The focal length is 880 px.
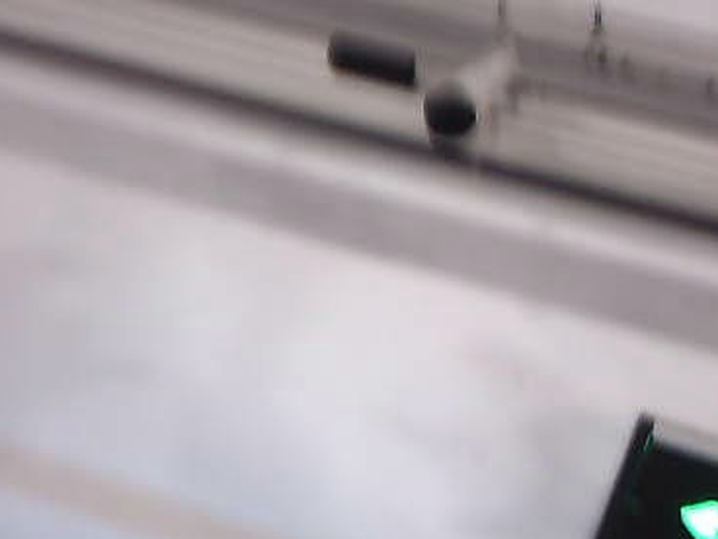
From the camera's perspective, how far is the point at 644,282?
393 mm

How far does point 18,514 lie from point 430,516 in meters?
0.307

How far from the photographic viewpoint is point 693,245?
14.77 inches

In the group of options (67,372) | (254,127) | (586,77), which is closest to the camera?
(586,77)

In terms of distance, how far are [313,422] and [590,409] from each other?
0.526 ft

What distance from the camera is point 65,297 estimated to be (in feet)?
1.751

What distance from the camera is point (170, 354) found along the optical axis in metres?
0.524

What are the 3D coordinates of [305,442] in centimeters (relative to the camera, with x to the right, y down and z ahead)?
(-3.1, 10.0, 51.6)

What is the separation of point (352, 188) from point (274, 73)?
0.388 feet

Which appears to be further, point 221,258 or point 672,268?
point 221,258

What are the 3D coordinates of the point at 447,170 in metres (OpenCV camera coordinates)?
(0.040, -0.045, 0.402)

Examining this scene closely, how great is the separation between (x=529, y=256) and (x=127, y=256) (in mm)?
227

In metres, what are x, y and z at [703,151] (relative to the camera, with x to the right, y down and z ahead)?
(0.127, -0.044, 0.319)

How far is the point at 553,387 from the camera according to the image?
0.438 m

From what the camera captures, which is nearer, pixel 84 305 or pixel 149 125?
pixel 149 125

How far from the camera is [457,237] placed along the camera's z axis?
0.417m

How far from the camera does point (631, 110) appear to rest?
0.335 meters

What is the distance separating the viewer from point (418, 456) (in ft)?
1.609

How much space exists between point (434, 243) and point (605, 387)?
11.1 cm

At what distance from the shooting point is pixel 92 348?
544 millimetres

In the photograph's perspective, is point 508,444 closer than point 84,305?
Yes

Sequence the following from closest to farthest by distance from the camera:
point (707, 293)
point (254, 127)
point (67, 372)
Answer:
1. point (707, 293)
2. point (254, 127)
3. point (67, 372)

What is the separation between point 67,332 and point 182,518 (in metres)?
0.141
